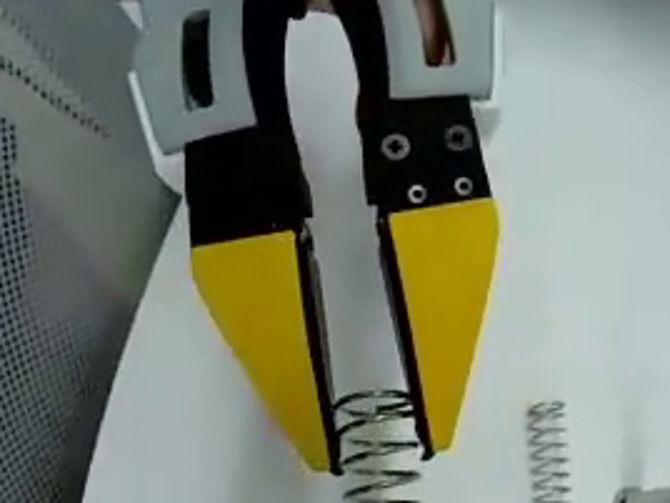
Question: At what distance from the camera does the spring at x=548, y=464 appear? Roughly is fine.
Answer: Somewhere near 19 centimeters.

Question: Which has the lower depth value, pixel x=211, y=248 or the pin at x=668, y=499?
Answer: Pixel x=211, y=248 is closer to the camera.

Question: What's the depth to pixel x=633, y=131? Roughly is fine.
Answer: It's roughly 28 centimeters from the lens.

Question: More than 5 centimeters between the camera and pixel x=446, y=128?
Answer: Yes

Question: distance camera pixel x=48, y=279
Roughly is fine.
Answer: About 23 centimeters.

Question: Need the camera-distance difference: pixel x=591, y=66 minus pixel x=338, y=319. Roughly is fine.
Answer: Roughly 9 centimeters.

